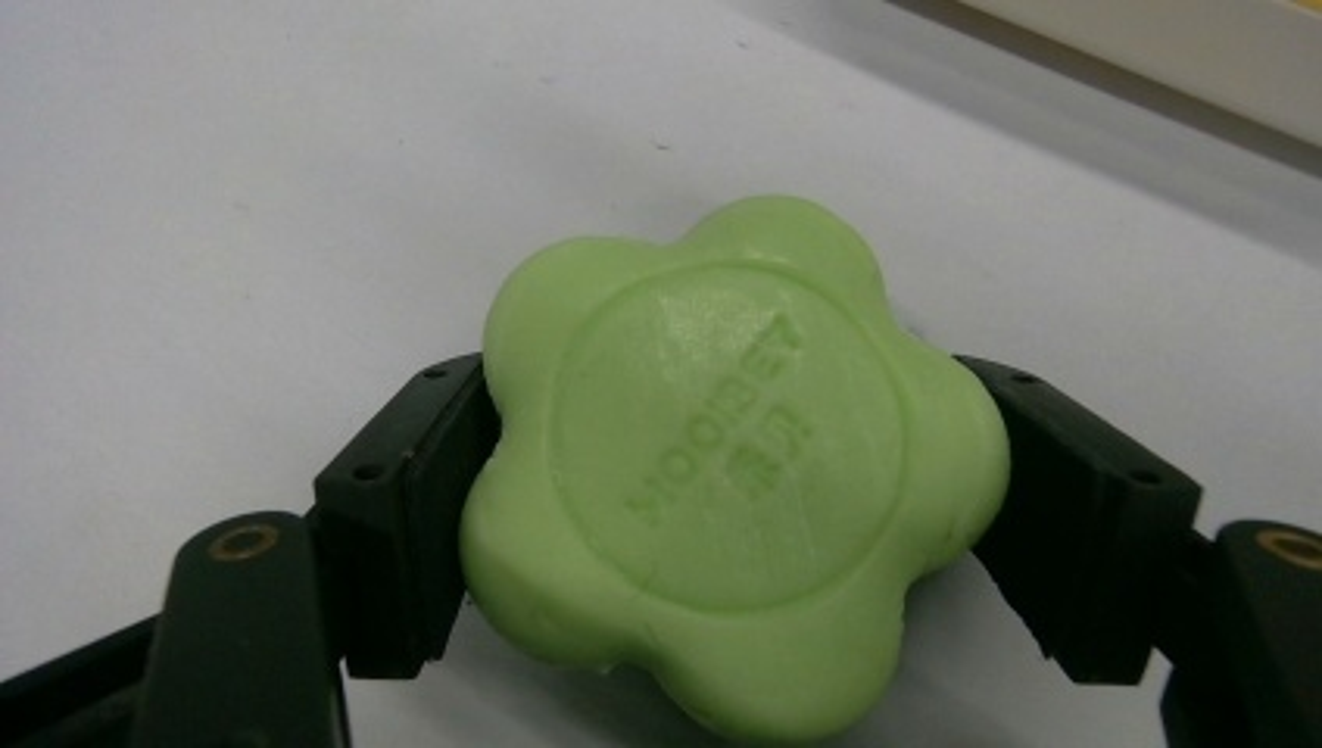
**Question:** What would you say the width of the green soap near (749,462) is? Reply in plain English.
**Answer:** The true width of the green soap near (749,462) is 0.054 metres.

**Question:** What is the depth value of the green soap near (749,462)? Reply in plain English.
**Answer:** The green soap near (749,462) has a depth from the camera of 0.065 metres.

